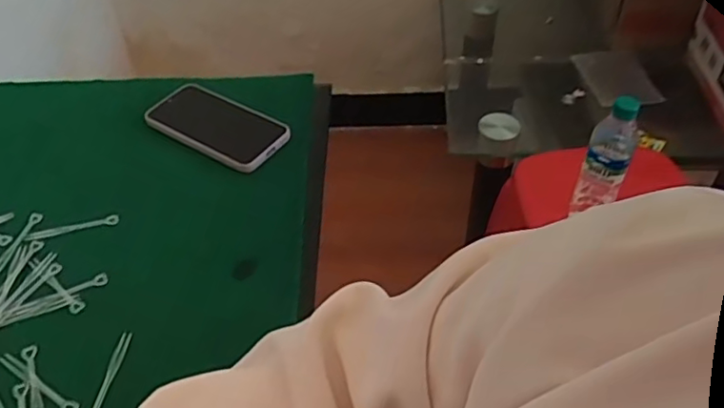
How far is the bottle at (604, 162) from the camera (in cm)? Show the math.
Edge pixels: (626, 95), (593, 206)
Physical size: about 16.6 cm
Size in the image = sqrt((626 - 593)^2 + (206 - 95)^2) = 116 px
Focal length: about 650 px
Distance from the camera = focal length * physical size / size in the image = 650 * 16.6 / 116 = 93.0 cm
